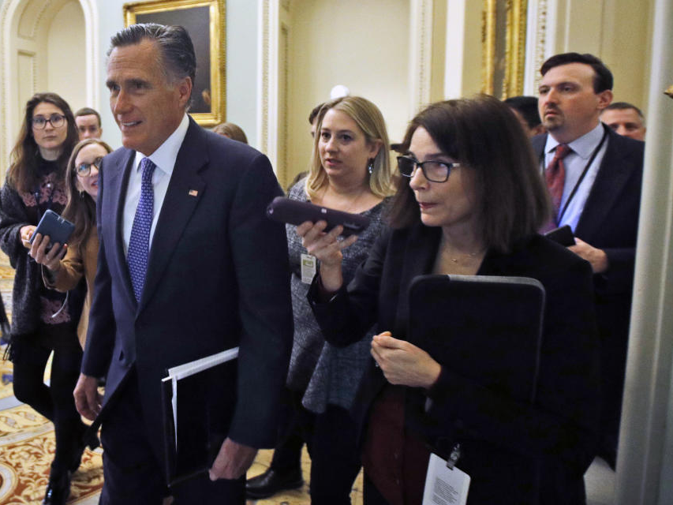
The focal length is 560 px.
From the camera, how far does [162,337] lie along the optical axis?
4.79 ft

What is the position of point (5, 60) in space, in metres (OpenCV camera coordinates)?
(-5.76, -3.34, 9.66)

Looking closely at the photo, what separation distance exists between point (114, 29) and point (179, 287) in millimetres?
8206

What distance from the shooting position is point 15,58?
978cm

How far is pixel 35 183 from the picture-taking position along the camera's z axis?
2.54 metres

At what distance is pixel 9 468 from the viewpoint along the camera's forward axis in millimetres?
2816

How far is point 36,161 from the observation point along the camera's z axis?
8.49ft

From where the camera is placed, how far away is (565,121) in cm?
246

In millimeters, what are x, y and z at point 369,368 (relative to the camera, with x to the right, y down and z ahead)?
(89, 313, 1514)

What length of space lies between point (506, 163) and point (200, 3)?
738 cm

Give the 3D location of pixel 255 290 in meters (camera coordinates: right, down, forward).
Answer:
(-0.21, 0.10, 1.45)

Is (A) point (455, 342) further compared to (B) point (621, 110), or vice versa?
(B) point (621, 110)

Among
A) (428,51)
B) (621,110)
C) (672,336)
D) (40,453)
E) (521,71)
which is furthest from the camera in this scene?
(428,51)

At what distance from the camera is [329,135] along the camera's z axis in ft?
7.75

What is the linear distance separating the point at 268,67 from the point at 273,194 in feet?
21.2

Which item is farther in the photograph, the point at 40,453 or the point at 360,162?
the point at 40,453

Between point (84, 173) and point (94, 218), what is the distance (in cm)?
20

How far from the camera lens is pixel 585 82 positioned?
8.27 ft

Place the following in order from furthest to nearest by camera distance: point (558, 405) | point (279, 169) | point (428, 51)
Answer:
point (279, 169), point (428, 51), point (558, 405)

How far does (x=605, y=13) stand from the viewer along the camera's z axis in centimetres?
396

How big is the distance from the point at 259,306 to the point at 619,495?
1213 millimetres

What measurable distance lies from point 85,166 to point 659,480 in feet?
7.59

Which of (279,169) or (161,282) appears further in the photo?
(279,169)
